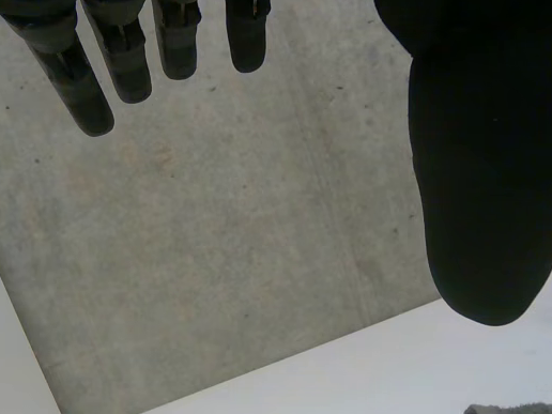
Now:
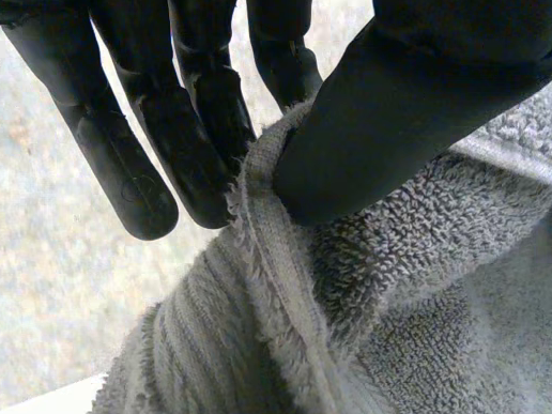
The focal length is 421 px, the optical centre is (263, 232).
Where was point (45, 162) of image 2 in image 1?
[186, 183]
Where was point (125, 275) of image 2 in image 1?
[260, 282]
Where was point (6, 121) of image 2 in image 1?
[153, 151]
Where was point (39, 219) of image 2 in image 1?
[183, 236]
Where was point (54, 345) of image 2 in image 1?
[202, 346]
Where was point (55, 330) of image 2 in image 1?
[202, 333]
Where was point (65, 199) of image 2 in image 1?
[204, 216]
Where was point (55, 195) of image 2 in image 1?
[195, 213]
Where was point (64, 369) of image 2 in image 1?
[212, 368]
